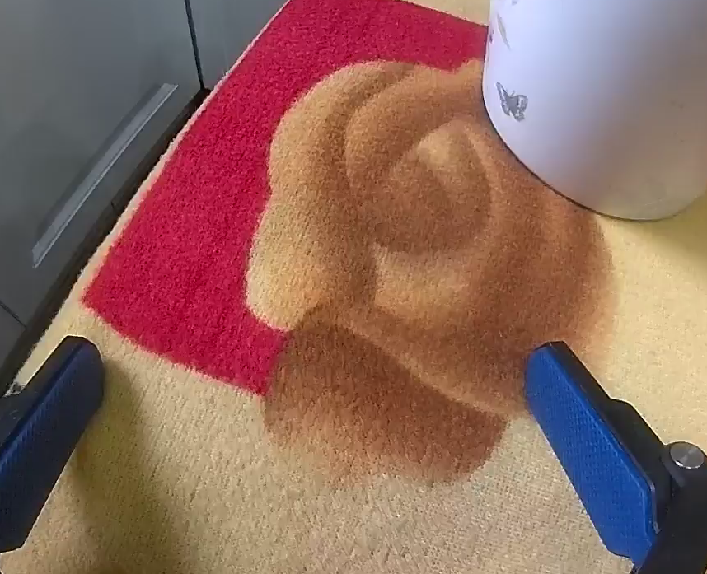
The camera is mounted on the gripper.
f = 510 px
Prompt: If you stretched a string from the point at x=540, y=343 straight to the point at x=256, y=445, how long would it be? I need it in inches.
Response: Approximately 3.0 inches

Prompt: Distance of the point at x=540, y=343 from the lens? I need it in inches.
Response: Approximately 5.1 inches

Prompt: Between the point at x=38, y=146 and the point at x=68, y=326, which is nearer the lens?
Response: The point at x=68, y=326

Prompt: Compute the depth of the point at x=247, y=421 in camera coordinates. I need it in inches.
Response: Approximately 4.5 inches

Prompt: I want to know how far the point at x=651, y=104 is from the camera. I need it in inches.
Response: Approximately 4.2 inches

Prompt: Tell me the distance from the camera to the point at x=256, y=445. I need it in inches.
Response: Approximately 4.4 inches

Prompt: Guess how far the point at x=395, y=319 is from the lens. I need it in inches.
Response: Approximately 5.1 inches

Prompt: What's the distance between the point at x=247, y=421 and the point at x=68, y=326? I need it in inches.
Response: Approximately 2.2 inches

